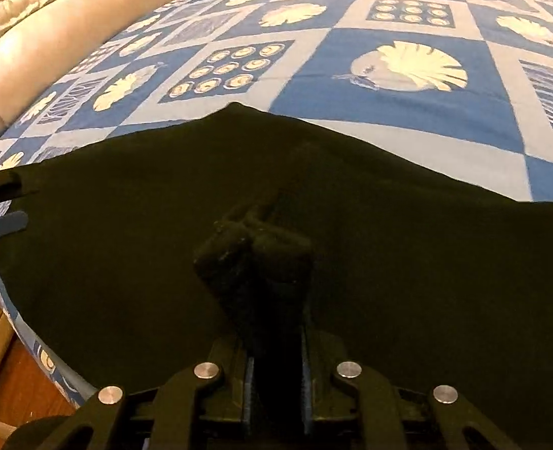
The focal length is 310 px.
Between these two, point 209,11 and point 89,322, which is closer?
point 89,322

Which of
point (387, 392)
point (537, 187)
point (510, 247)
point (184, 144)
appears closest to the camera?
point (387, 392)

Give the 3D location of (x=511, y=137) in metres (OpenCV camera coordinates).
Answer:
(0.183, -0.069, 0.186)

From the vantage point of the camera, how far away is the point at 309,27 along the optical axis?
0.406 meters

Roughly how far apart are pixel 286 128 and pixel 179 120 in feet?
0.500

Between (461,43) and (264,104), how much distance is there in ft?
0.886

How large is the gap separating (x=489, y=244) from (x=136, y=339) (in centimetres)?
19.3

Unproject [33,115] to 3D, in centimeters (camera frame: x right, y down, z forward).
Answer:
(-63.2, -28.9, 59.4)

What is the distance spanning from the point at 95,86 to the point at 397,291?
2.230ft

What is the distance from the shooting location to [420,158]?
0.195 m

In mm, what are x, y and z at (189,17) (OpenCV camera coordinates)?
(-240, -577, 705)

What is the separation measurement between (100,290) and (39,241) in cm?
11.3

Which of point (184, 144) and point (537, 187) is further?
point (184, 144)

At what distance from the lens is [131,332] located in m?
0.152

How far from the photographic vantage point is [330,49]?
0.334 meters

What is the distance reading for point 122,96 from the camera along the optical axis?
432 millimetres

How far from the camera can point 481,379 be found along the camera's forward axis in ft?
0.329

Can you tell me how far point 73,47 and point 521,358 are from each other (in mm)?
1194

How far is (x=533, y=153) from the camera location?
0.172 metres

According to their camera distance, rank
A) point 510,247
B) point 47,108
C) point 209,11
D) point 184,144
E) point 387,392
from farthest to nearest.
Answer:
point 209,11, point 47,108, point 184,144, point 510,247, point 387,392

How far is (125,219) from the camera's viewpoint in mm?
207

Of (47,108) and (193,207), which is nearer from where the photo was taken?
(193,207)

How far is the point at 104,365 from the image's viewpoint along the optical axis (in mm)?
143
